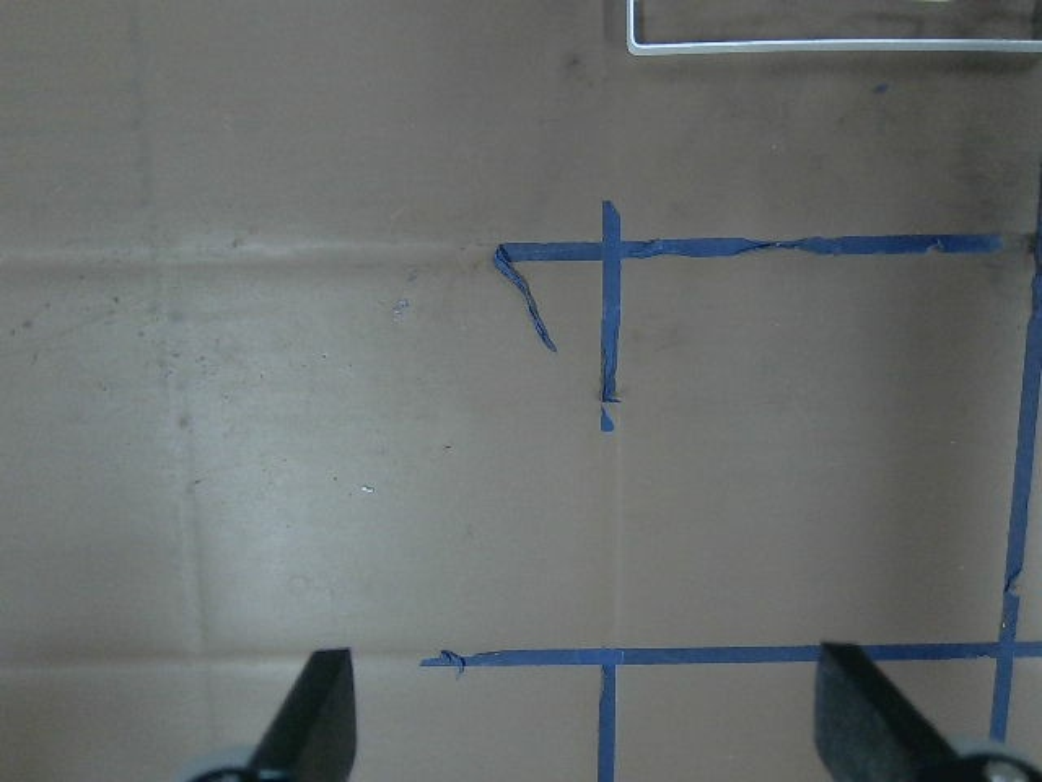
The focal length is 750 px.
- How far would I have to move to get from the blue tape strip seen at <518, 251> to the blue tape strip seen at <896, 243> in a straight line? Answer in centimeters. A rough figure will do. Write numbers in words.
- Twenty-one centimetres
